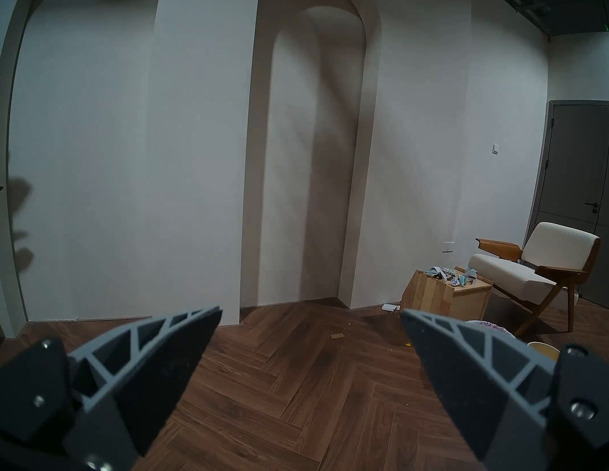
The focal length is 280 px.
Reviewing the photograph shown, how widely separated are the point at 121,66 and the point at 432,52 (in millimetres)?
1987

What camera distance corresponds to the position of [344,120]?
1.858m

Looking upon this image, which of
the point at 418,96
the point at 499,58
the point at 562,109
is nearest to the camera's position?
the point at 418,96

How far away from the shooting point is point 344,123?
6.121 feet

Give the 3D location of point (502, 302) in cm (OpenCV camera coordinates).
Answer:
(174.2, 59.1, 225.0)

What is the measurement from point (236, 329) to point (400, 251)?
4.228 ft

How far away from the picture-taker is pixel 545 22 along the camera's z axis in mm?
2462

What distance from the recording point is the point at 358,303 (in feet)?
6.630

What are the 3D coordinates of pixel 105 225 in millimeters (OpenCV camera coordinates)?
(-1098, -56, 1445)

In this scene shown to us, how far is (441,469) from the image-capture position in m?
0.819

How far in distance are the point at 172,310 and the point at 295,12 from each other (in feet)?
6.305

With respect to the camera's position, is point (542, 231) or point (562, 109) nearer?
point (542, 231)

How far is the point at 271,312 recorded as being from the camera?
73.09 inches

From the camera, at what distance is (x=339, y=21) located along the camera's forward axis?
1.676 m

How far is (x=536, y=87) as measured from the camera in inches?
108.33

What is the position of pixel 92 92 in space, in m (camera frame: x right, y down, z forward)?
(-1.102, -0.741, 1.260)

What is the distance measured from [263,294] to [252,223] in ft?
1.681

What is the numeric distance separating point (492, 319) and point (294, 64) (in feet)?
7.471

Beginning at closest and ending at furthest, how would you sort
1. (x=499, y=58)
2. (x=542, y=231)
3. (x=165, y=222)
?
1. (x=165, y=222)
2. (x=542, y=231)
3. (x=499, y=58)

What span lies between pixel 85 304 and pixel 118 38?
1491 mm

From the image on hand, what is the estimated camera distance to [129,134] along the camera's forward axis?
54.67 inches

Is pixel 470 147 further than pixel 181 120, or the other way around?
pixel 470 147

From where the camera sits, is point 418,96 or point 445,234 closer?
point 418,96
